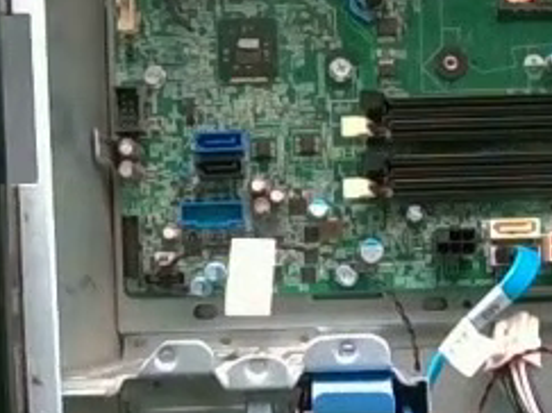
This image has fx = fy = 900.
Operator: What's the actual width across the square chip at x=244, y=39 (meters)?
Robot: 0.020
